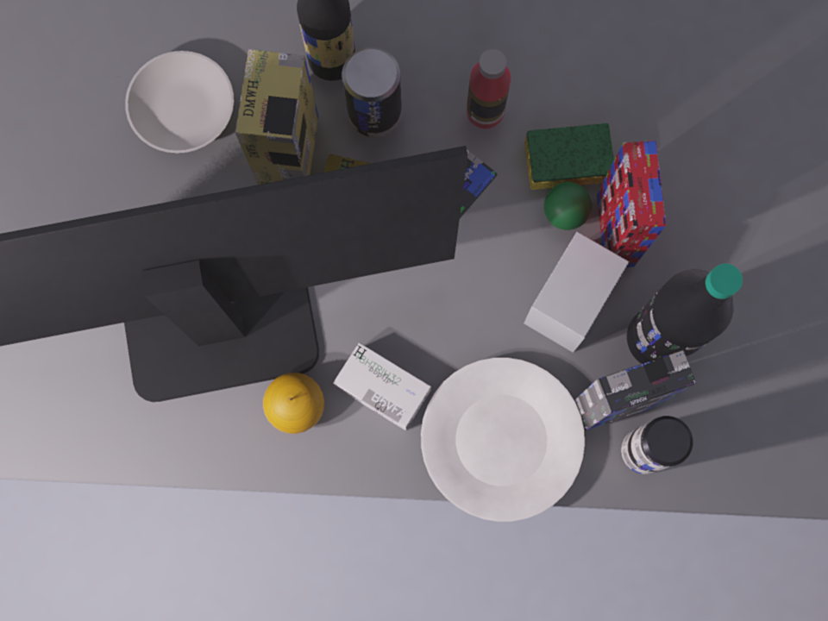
Need to know how much deeper the sponge located at (568, 155) is than the box located at (634, 390).
1) 0.4m
2) 0.2m
2
What's the z-distance of the spot at pixel (688, 397) from the camera?
1) 1.3m
2) 2.1m
1
Tell me the distance from the camera to the spot at pixel (357, 81).
1) 1.8m
2) 1.3m
3) 0.9m
2
How far from the camera would you say the bottle located at (488, 90) is?
1) 0.6m
2) 0.3m
3) 1.3m
4) 2.7m
3
Give the depth of the spot at pixel (118, 89) relative to the camera.
1) 2.2m
2) 1.4m
2
The spot at pixel (473, 191) closer than 3m to the lens?
1) No
2) Yes
2
Tell me the distance between the sponge located at (568, 155) and the box located at (634, 390).
1) 0.3m
2) 0.5m
1
Let me know the depth of the spot at pixel (174, 360).
1) 0.8m
2) 1.3m
3) 0.5m
2
